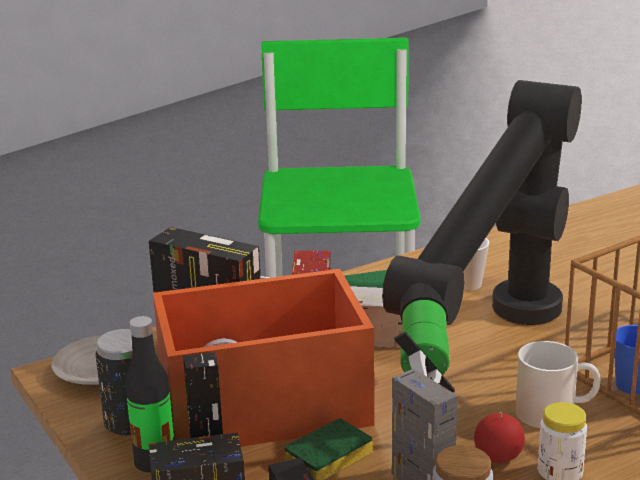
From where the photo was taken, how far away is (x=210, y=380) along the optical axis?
5.202 feet

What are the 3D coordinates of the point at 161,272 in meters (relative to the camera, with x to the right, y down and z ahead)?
(-0.263, 0.054, 1.927)

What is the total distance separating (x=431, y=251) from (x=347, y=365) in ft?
0.805

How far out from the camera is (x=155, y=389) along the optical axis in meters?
1.614

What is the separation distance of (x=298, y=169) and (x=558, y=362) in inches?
70.32

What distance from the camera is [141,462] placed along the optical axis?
1665 millimetres

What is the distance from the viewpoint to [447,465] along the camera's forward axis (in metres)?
1.502

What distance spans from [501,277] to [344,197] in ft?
3.678

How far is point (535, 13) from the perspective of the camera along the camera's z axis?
6.925m

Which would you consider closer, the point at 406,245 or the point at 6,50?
the point at 406,245

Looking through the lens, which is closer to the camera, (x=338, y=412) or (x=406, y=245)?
(x=338, y=412)

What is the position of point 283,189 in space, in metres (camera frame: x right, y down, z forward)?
(-0.105, -0.145, 3.333)

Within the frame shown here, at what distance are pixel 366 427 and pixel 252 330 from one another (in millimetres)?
248

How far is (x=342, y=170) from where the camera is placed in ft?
11.336

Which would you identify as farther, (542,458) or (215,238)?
(215,238)

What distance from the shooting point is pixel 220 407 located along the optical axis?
1606mm

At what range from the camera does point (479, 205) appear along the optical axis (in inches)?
72.91
